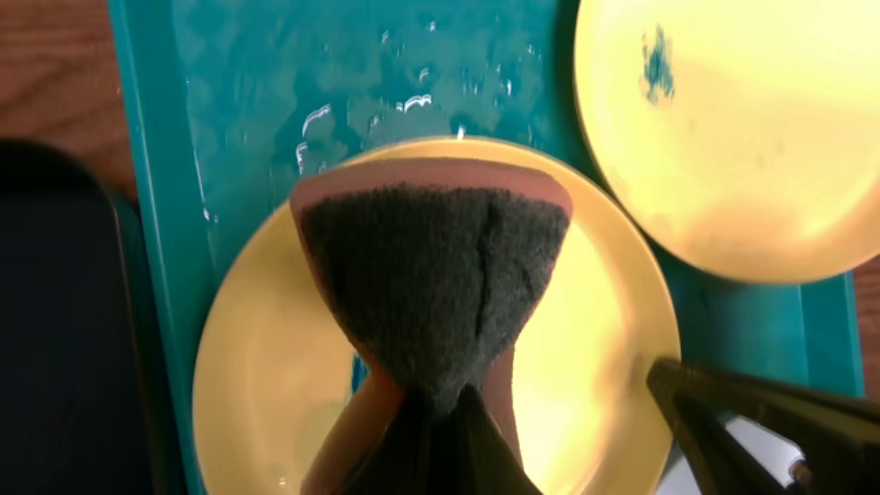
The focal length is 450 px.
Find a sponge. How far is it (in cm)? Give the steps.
Location: (432, 233)
Endpoints: (348, 336), (553, 266)
Span in pixels = √((553 - 348)² + (336 - 266)²) = 217 px
Actual span ≈ 4.8 cm
Distance from the camera = focal length · actual span / span in pixels = 450 · 4.8 / 217 = 10.0 cm
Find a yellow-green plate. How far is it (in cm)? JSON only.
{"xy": [272, 366], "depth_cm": 16.6}
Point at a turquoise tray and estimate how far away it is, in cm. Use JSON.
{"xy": [272, 84], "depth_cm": 17.2}
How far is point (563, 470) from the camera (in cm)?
19.3
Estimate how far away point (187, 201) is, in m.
0.161
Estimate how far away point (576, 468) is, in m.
0.193
